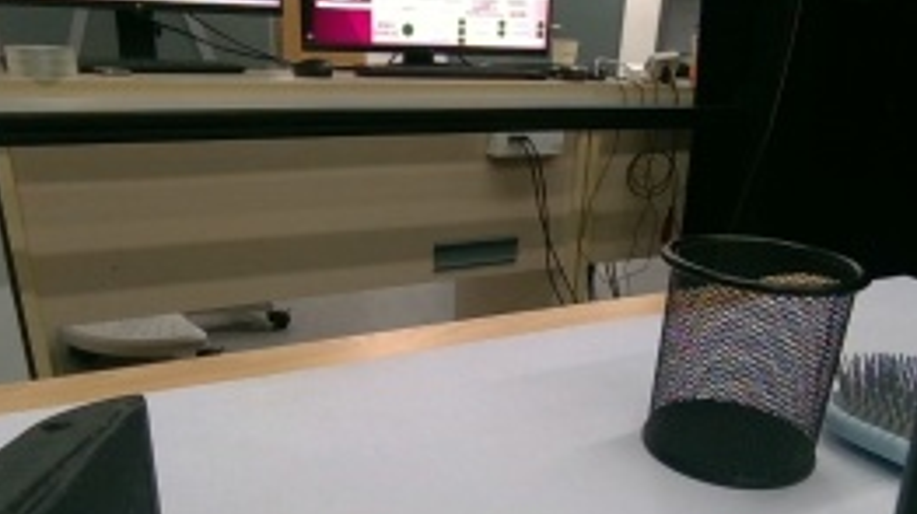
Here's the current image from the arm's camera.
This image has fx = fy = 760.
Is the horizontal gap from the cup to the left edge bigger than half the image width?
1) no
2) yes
2
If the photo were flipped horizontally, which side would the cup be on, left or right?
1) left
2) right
1
